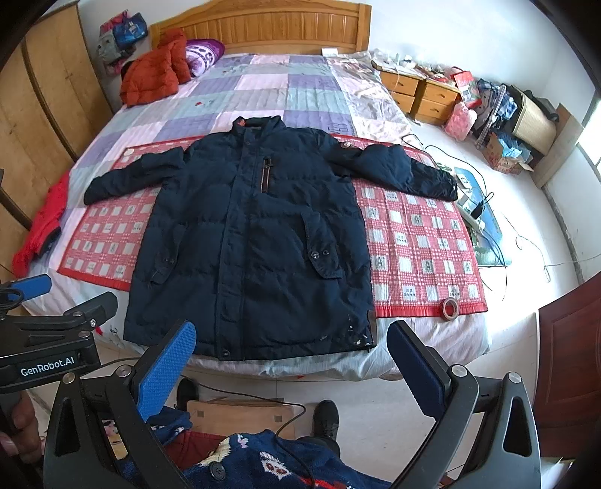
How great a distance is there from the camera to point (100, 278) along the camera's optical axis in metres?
0.542

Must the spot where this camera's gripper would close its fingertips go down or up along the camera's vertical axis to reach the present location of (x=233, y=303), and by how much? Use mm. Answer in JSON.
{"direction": "down", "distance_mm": 73}

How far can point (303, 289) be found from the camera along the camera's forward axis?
1.659 feet

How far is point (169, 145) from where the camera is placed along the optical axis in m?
0.862

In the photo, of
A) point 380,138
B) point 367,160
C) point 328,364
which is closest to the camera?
point 328,364

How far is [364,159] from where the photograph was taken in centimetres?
70.0

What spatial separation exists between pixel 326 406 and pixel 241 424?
1.326 feet

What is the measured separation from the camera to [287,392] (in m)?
0.856

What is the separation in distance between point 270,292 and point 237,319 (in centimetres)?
9.4

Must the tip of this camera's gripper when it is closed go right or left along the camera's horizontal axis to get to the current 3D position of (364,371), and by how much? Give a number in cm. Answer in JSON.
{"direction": "right", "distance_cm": 16.2}

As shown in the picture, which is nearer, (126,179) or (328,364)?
(328,364)

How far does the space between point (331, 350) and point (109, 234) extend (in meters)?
0.805

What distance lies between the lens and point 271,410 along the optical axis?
55.2cm

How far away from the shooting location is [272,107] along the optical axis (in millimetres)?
1043

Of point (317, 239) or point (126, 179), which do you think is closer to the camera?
point (317, 239)

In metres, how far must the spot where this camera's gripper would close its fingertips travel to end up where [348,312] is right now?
0.372

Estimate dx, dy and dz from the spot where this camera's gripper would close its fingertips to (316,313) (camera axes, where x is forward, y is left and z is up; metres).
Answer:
(0.348, -0.046, -0.089)

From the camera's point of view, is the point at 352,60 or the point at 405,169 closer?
the point at 405,169

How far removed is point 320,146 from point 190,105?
96.9 cm

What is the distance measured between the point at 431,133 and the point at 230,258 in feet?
7.969

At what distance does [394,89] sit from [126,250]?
2.449m

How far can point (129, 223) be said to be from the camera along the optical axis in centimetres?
64.5

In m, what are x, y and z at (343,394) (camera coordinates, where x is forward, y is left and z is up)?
(0.850, -0.212, -0.601)

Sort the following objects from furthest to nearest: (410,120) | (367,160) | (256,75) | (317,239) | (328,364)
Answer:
(410,120), (256,75), (367,160), (317,239), (328,364)

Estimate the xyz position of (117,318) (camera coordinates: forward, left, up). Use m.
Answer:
(0.488, 0.492, -0.177)

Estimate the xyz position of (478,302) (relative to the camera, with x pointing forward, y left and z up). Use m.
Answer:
(0.527, -0.560, -0.145)

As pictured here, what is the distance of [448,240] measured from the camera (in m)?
0.632
